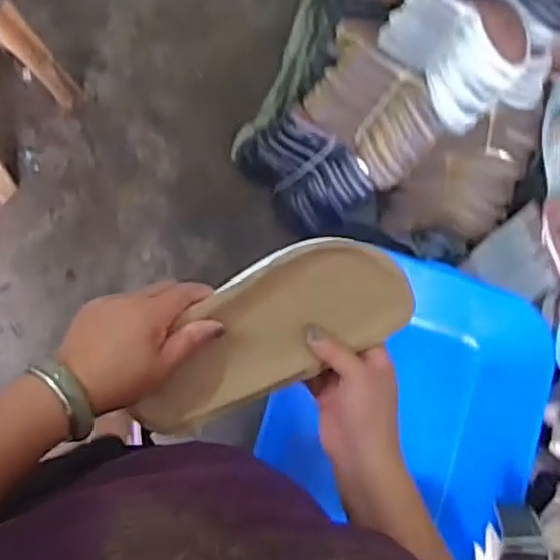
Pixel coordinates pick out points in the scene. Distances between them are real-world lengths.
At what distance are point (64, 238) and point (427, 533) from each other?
3.624ft

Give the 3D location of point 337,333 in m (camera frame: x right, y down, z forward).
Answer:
(0.048, 0.045, 0.594)

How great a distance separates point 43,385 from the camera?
485mm

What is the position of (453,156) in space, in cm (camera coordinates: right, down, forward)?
(34.7, -24.7, 142.4)

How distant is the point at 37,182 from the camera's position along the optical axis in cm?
146.0

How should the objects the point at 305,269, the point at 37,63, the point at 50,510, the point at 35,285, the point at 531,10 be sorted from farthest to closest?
the point at 35,285, the point at 37,63, the point at 531,10, the point at 305,269, the point at 50,510

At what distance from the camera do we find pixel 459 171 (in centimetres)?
143.5

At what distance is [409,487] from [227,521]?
0.262 meters

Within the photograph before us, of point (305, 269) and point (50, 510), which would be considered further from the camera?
point (305, 269)

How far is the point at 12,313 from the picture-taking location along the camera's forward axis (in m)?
1.427

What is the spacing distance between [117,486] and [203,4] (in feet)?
4.682

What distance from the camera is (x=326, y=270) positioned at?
578 mm

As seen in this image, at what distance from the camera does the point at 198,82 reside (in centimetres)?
150.9

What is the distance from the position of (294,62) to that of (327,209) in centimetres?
35.7

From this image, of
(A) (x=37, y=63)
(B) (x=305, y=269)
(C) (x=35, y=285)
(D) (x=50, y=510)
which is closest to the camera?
(D) (x=50, y=510)

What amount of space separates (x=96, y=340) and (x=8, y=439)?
0.090 meters

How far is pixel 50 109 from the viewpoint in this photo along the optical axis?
147.5 cm

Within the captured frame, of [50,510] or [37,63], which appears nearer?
[50,510]

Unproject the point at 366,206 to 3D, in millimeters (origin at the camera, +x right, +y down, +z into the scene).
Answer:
(178, -152, 1466)

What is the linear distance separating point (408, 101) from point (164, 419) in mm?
937

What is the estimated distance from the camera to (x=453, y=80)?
4.102 ft

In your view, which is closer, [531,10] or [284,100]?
[531,10]

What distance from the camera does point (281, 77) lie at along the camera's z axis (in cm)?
156.4
